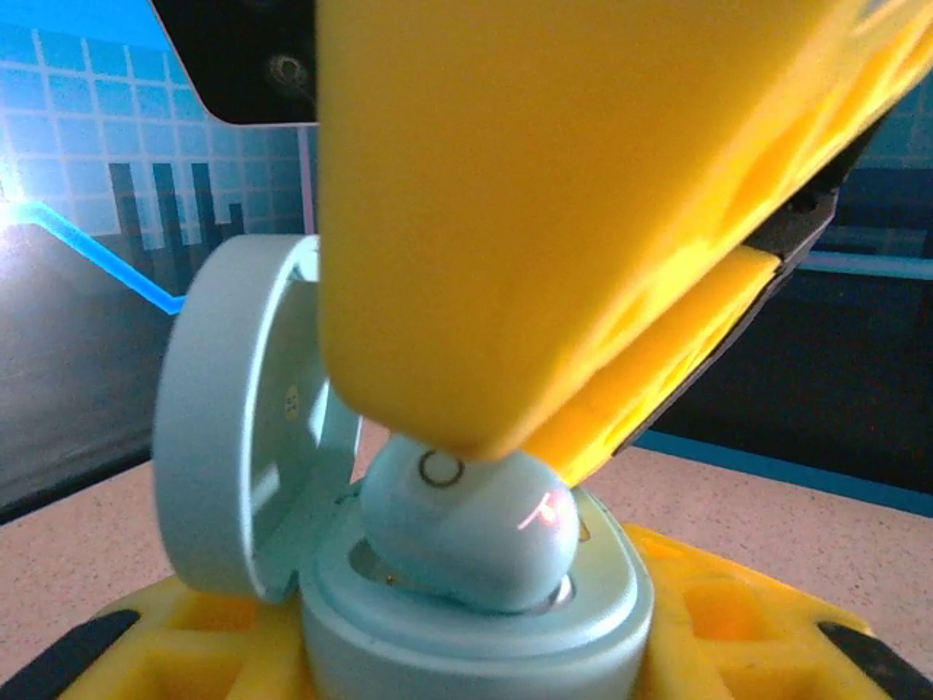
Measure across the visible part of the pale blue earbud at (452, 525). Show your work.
Physical span ≈ 2.0 cm
Edges: (360, 513), (577, 542)
Apparent span = √((577 - 360)² + (542 - 513)²) = 219 px
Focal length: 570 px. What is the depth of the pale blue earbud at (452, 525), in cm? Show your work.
Depth = focal length · physical span / apparent span = 570 · 2.0 / 219 = 5.2 cm
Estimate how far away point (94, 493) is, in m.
0.529
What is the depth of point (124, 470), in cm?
59.4
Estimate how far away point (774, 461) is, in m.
0.606
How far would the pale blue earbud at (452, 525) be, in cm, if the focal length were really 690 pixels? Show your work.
Depth = focal length · physical span / apparent span = 690 · 2.0 / 219 = 6.3 cm
